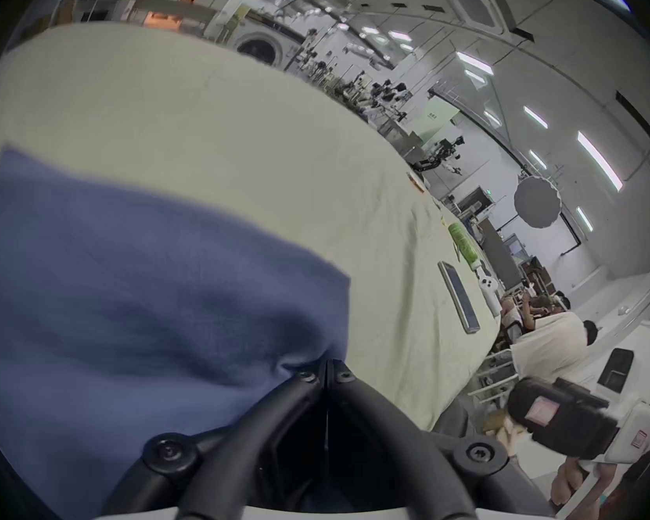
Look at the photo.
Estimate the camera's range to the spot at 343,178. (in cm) 33.3
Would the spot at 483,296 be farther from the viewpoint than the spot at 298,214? Yes.
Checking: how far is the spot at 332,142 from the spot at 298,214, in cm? 28.8
